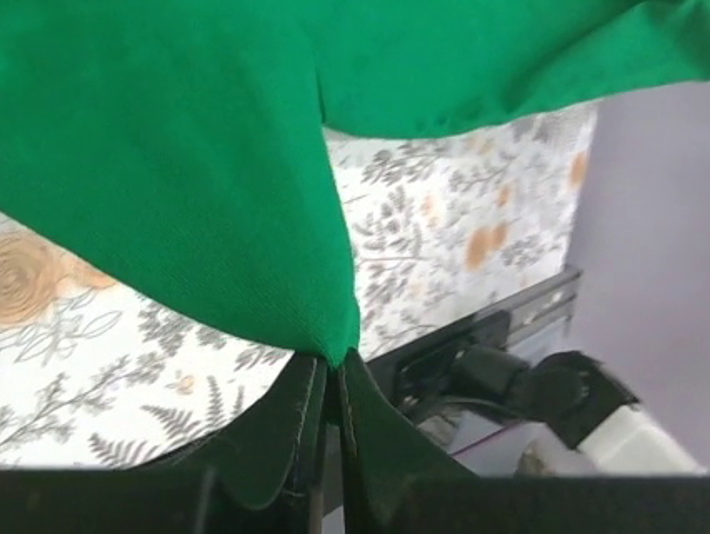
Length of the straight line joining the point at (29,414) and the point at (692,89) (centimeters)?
around 69.7 cm
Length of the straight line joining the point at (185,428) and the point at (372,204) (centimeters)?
around 18.4 cm
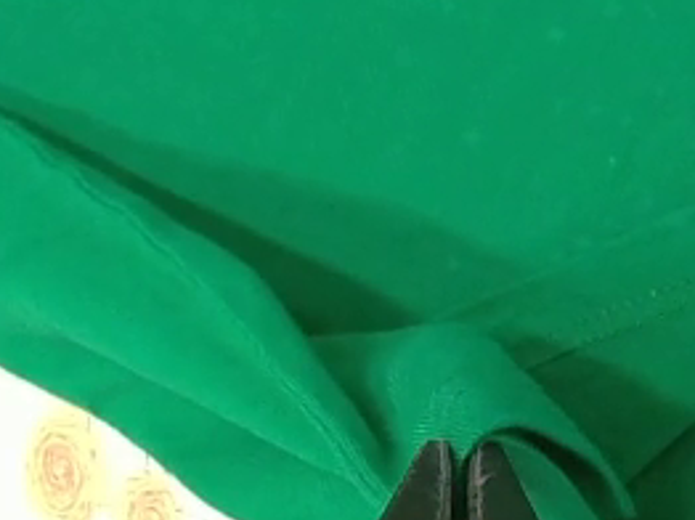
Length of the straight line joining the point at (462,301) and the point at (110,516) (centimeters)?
around 14.4 cm
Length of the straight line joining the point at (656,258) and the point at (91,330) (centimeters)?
around 16.9 cm
